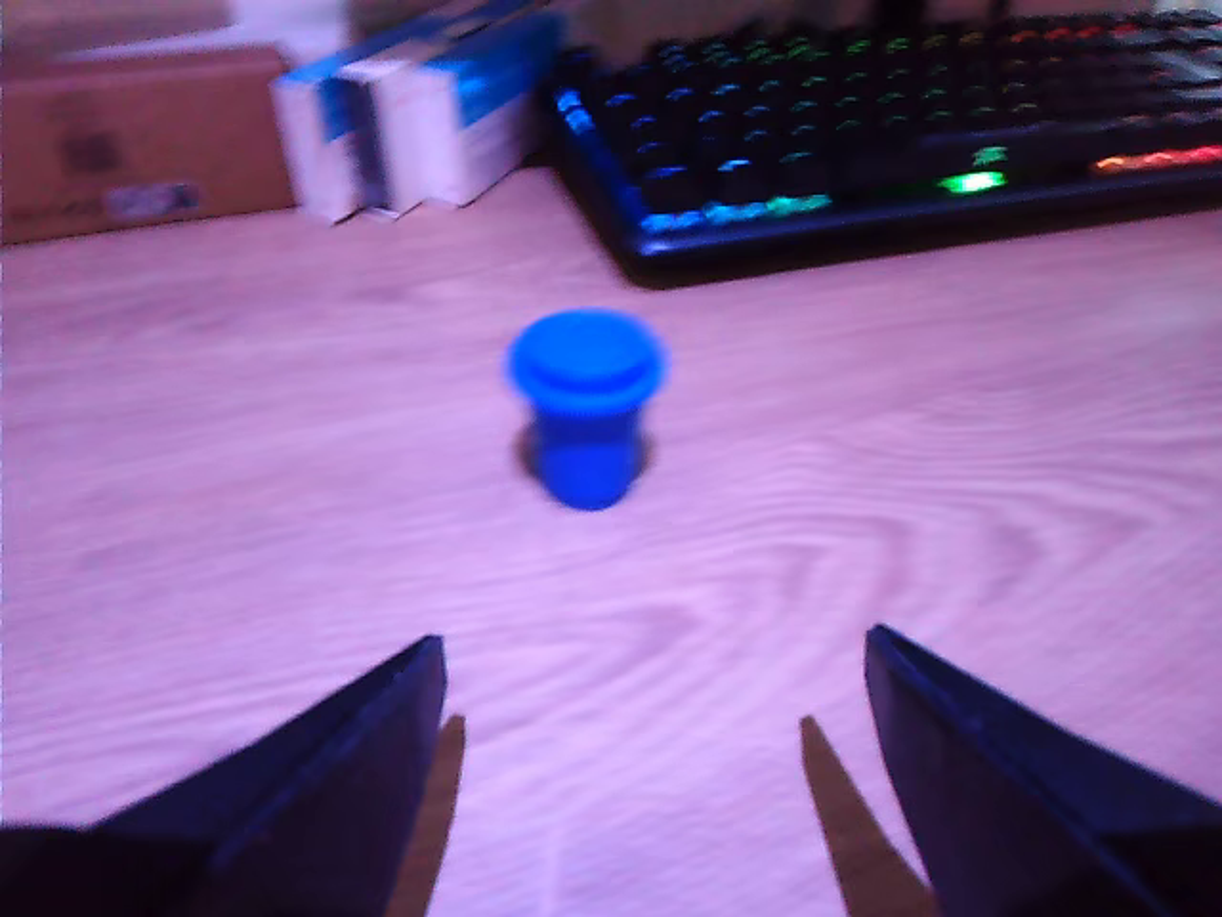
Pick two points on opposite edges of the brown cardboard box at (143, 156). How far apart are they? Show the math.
Actual size ≈ 5.6 cm
Edges: (138, 58), (148, 224)
Size in pixels = √((148 − 138)² + (224 − 58)²) = 166 px
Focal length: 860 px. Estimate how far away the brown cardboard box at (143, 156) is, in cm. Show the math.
Depth = focal length × actual size / size in pixels = 860 × 5.6 / 166 = 29.0 cm
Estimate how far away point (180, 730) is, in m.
0.164
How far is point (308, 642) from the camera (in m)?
0.180
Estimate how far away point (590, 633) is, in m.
0.184
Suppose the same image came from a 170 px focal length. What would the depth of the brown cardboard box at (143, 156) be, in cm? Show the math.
Depth = focal length × actual size / size in pixels = 170 × 5.6 / 166 = 5.7 cm
